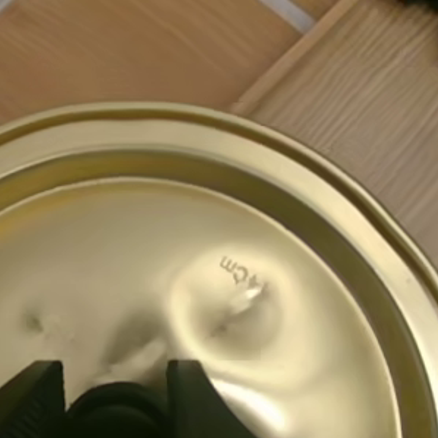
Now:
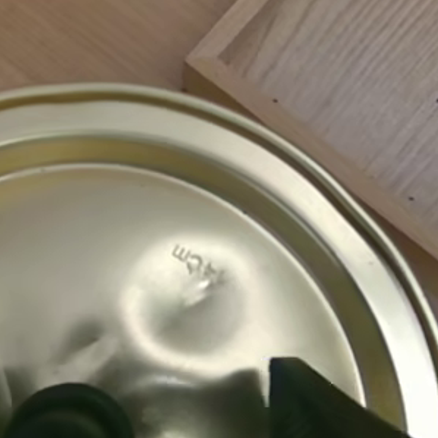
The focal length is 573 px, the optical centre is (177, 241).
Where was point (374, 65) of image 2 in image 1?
hidden
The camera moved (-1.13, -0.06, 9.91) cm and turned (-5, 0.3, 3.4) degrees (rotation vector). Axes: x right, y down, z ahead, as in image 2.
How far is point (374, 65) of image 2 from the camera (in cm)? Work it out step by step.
Match in image 1: hidden, so can't triangulate
Estimated depth ≈ 20.5 cm
